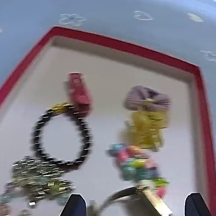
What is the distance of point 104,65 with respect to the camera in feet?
1.035

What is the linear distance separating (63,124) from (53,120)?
0.038 ft

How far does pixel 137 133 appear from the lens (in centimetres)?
23.3

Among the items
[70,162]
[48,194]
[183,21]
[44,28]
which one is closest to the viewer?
[48,194]

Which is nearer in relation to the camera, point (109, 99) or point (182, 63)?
point (109, 99)

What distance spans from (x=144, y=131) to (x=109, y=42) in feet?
0.492

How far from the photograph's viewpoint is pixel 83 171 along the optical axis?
0.204 metres

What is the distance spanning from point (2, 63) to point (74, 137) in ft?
0.476

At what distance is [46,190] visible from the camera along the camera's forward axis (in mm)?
180

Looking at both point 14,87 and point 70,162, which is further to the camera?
point 14,87

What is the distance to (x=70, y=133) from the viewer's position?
0.754 feet

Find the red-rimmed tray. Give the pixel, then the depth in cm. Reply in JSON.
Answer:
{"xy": [204, 113], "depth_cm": 26.1}

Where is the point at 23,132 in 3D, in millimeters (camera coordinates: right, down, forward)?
(-80, 22, 219)

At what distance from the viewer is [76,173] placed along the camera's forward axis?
20.1cm

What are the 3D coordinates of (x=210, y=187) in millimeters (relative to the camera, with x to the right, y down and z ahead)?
(93, 72, 198)

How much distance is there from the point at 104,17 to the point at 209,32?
231 millimetres

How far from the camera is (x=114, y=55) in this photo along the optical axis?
0.328 metres

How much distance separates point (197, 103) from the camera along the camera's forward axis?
0.286 meters
